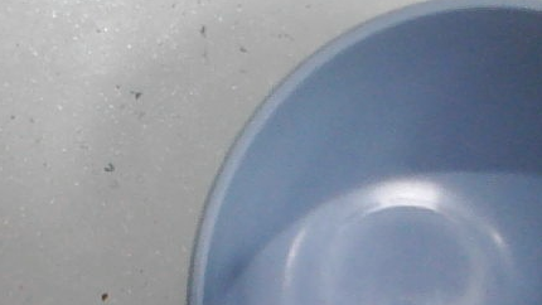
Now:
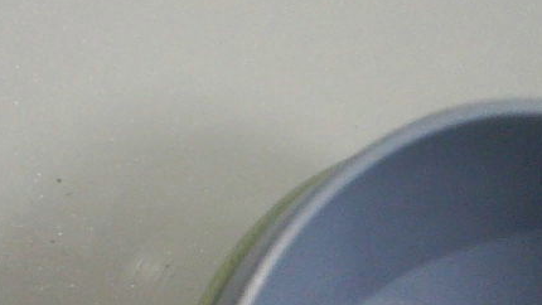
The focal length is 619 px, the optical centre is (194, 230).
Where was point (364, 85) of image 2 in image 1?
out of view
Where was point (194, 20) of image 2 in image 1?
out of view
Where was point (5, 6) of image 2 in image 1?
out of view
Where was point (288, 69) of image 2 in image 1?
out of view
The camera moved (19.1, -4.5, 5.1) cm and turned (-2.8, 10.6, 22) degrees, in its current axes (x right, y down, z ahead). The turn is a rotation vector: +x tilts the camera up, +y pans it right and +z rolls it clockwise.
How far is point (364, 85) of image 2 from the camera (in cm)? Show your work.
Same point in image 1: out of view, so can't triangulate
Depth by eye ≈ 19.7 cm
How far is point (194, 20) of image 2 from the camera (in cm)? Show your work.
Same point in image 1: out of view, so can't triangulate
Depth by eye ≈ 18.5 cm
